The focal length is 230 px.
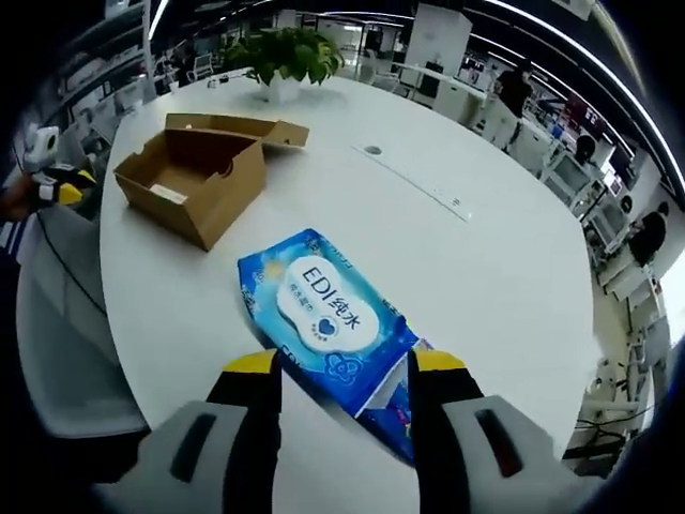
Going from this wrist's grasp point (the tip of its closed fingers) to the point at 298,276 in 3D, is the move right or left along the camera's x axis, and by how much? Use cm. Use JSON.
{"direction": "left", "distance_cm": 5.7}

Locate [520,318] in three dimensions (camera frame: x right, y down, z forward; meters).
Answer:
(0.280, 0.103, 0.264)

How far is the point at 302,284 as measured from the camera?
0.22 m

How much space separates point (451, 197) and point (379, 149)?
195 millimetres

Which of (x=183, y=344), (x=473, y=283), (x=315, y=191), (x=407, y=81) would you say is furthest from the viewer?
(x=407, y=81)

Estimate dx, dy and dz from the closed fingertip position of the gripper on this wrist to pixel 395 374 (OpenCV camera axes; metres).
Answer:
(0.034, 0.049, 0.044)

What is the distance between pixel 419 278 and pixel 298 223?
0.18 metres

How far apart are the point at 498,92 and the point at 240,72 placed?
2.36m

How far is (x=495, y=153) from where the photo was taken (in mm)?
624

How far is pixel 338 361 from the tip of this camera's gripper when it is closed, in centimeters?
6.7

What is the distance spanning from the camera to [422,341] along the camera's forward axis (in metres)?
0.20

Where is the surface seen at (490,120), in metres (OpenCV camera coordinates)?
(1.580, -1.428, 1.726)

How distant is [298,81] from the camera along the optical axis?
0.59 meters

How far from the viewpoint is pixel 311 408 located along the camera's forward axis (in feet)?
0.60

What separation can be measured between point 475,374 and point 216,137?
519mm

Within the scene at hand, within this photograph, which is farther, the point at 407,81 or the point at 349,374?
the point at 407,81

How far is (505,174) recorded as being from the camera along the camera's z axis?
0.54m

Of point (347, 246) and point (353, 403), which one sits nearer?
point (353, 403)

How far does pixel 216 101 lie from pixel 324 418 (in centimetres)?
104.1

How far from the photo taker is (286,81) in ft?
1.85

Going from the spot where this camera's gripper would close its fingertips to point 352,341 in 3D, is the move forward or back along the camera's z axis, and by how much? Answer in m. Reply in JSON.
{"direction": "forward", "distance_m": 0.064}

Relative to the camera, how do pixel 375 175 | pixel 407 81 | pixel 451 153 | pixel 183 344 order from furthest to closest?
pixel 407 81
pixel 451 153
pixel 375 175
pixel 183 344

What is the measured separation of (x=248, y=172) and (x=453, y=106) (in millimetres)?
2981

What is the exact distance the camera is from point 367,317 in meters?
0.21

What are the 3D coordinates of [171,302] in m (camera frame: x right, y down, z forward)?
(-0.218, 0.062, 0.221)

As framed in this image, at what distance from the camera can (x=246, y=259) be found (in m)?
0.21

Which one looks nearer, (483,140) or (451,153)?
(451,153)
